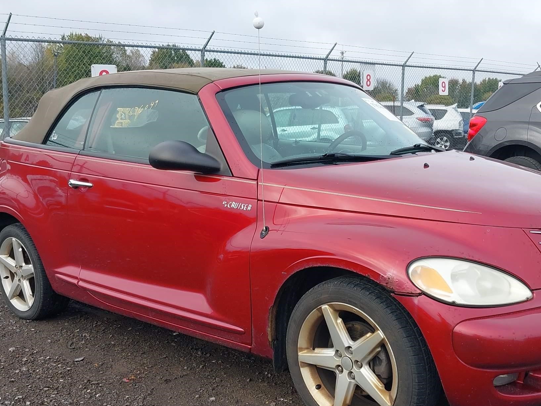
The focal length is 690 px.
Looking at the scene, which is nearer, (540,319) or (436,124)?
(540,319)

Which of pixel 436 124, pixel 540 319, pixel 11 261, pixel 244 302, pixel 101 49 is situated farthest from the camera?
pixel 436 124

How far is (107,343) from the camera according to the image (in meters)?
4.49

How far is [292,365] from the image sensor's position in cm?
324

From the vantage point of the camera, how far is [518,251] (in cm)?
276

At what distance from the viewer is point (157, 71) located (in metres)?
4.20

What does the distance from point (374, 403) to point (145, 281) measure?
59.8 inches

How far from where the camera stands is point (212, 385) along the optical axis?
3773 millimetres

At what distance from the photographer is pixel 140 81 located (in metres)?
4.22

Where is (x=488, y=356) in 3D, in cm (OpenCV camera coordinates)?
(86, 60, 262)

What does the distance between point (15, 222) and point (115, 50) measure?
7887mm

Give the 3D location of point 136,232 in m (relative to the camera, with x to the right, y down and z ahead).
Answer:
(-0.75, 0.17, 3.90)

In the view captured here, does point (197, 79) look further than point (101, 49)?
No

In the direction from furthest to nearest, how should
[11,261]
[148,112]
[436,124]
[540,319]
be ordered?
[436,124], [11,261], [148,112], [540,319]

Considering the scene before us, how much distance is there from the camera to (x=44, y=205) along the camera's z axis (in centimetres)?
454

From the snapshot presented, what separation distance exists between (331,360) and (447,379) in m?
0.56

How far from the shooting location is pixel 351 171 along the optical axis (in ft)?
11.0

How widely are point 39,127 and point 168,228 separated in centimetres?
168

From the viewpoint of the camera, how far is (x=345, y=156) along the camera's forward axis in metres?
3.63

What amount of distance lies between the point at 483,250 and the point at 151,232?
1852 mm

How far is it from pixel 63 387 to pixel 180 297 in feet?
2.77

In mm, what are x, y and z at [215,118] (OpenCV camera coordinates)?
(-288, -447, 3681)

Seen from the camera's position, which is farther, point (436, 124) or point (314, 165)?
point (436, 124)
